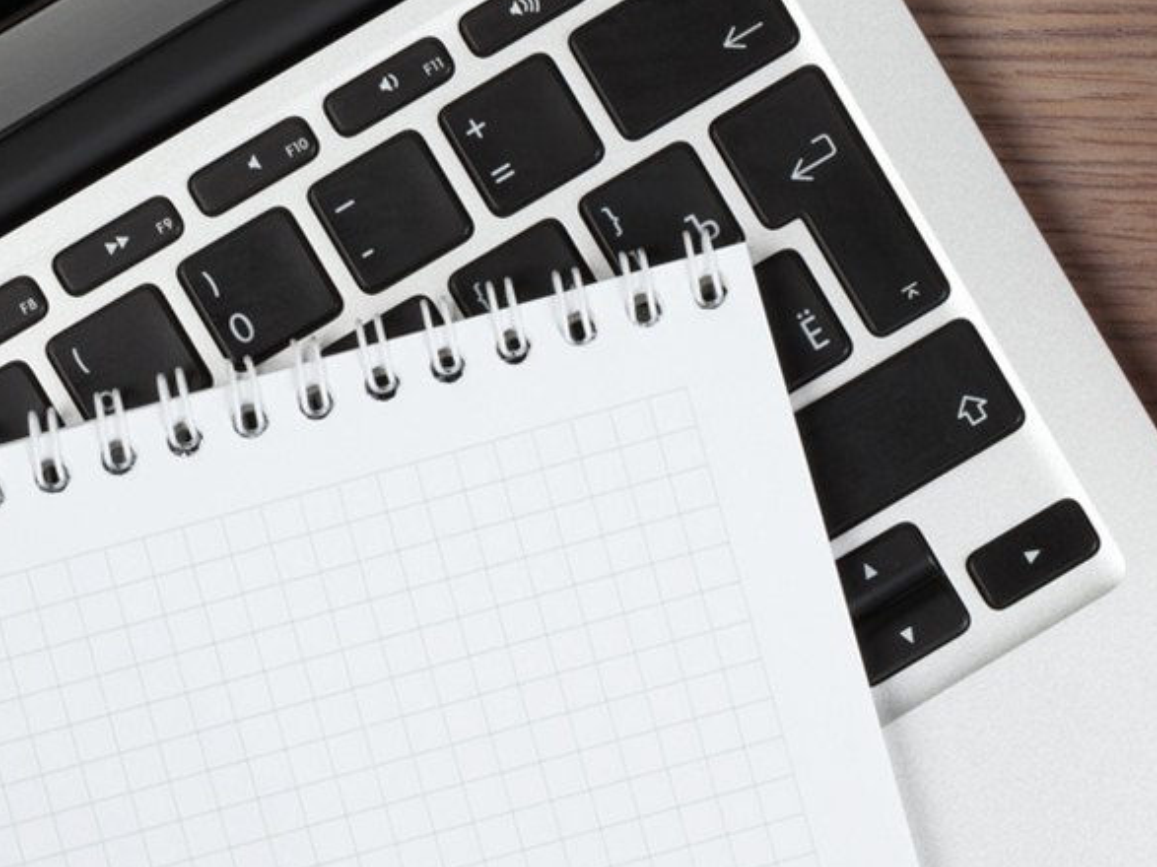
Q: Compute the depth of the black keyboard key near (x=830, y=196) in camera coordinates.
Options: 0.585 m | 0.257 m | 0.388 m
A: 0.388 m
